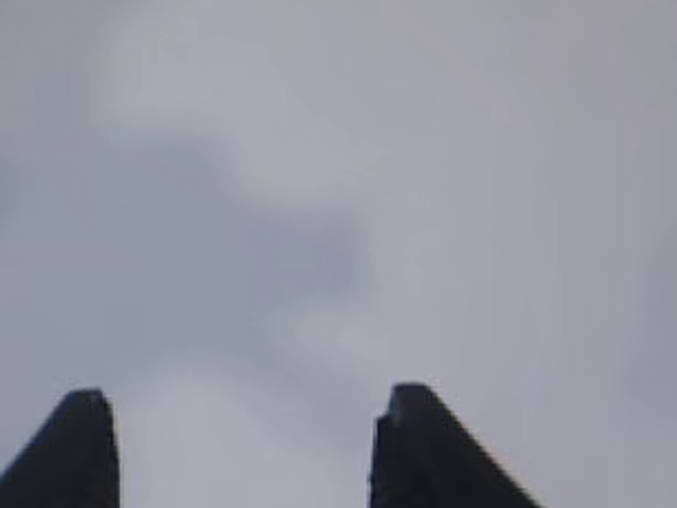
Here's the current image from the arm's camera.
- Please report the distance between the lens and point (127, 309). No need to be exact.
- 30 centimetres.
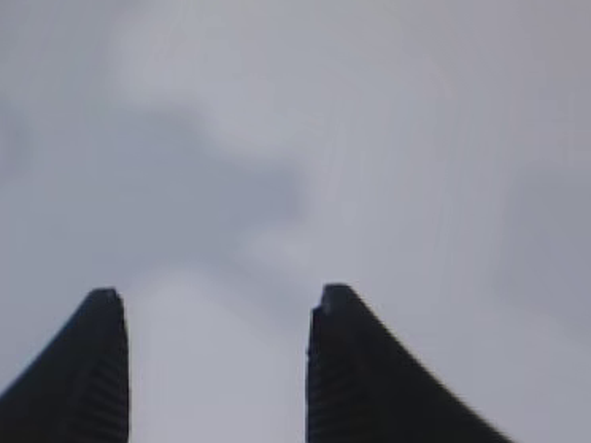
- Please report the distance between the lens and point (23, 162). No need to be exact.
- 29 centimetres.
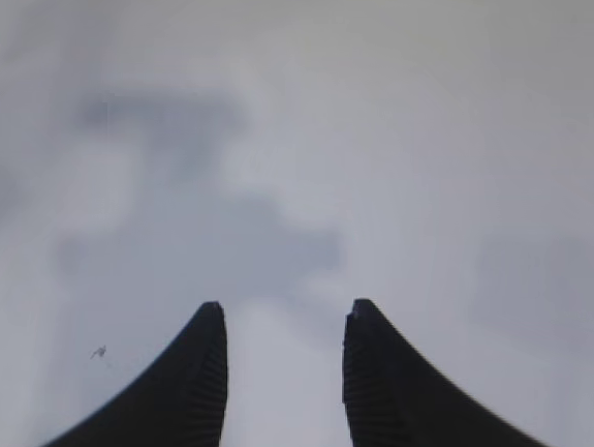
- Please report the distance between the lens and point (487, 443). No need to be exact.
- 7 centimetres.
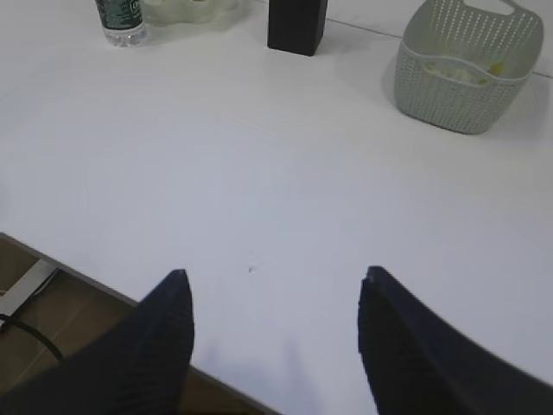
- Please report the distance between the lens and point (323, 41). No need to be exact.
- 68 centimetres.
